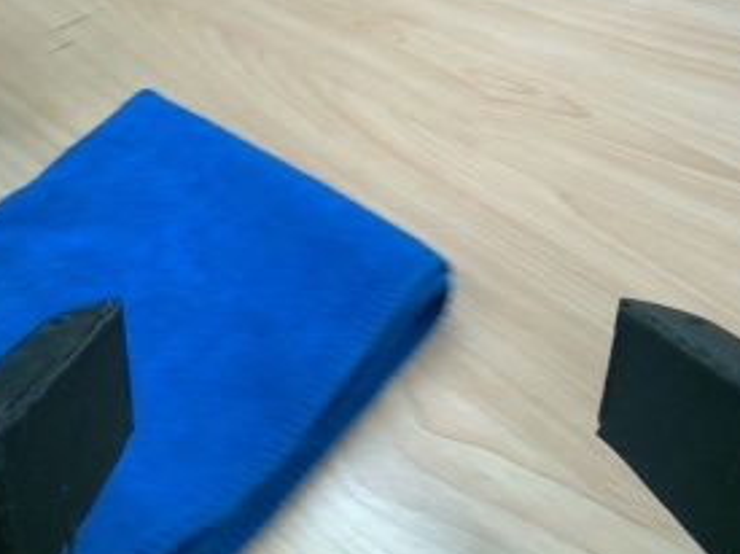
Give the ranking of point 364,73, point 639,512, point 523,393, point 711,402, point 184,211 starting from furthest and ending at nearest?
point 364,73, point 184,211, point 523,393, point 639,512, point 711,402

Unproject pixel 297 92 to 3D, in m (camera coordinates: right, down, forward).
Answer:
(-0.035, -0.087, 0.277)

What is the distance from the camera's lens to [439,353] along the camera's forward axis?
0.609 ft

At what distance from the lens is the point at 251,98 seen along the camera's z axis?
274mm

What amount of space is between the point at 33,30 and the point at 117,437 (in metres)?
0.33

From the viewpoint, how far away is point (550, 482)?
160 millimetres

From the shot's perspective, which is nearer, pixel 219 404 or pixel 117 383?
pixel 117 383

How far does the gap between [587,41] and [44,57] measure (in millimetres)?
283

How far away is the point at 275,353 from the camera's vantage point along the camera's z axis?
163 millimetres

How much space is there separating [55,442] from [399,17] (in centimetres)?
30.1

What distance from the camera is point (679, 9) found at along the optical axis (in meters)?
0.32

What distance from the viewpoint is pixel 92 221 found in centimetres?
20.1

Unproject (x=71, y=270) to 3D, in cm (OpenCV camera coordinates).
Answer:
(-10.2, -0.2, 19.1)

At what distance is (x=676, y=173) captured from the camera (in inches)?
9.34

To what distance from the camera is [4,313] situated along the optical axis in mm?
178

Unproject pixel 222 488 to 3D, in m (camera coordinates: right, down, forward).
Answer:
(-0.037, 0.053, 0.141)

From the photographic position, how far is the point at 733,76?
0.28 metres

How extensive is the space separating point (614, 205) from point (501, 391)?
3.67 inches

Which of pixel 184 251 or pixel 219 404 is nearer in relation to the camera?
pixel 219 404

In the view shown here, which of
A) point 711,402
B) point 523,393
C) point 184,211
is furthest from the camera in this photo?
point 184,211

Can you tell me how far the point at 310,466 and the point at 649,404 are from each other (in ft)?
0.31

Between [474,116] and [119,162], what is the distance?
0.15 metres

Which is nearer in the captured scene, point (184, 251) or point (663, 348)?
point (663, 348)
